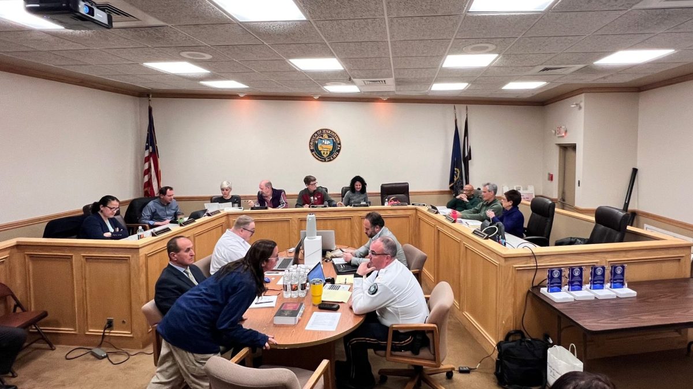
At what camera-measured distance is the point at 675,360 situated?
3213mm

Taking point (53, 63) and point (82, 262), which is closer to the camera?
point (82, 262)

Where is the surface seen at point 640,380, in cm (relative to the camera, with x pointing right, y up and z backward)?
(228, -144, -297)

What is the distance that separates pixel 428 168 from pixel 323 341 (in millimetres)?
6578

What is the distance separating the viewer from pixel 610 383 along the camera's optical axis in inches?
43.6

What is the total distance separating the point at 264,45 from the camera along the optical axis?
152 inches

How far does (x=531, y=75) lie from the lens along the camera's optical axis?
5457mm

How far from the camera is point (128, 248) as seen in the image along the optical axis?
3504 mm

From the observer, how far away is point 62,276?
363cm

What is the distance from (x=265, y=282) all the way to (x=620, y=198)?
22.5 ft

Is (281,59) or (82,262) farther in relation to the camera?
(281,59)

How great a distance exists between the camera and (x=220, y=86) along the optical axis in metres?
6.52

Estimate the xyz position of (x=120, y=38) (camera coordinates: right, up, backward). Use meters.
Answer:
(-2.13, 1.47, -3.60)

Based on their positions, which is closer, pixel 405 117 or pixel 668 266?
pixel 668 266

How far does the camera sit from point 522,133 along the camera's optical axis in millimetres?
8523

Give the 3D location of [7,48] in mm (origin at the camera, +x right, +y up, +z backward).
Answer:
(-3506, 1506, -3957)

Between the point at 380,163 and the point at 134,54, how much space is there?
16.9 ft

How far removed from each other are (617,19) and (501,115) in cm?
550

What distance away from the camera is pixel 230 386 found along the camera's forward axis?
5.63 feet

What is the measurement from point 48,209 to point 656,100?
31.7 ft

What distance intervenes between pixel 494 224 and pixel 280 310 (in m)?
2.18

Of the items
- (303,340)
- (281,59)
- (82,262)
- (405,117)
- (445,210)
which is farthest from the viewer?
(405,117)

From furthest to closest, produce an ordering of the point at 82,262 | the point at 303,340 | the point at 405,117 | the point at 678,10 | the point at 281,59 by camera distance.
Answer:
the point at 405,117 → the point at 281,59 → the point at 82,262 → the point at 678,10 → the point at 303,340
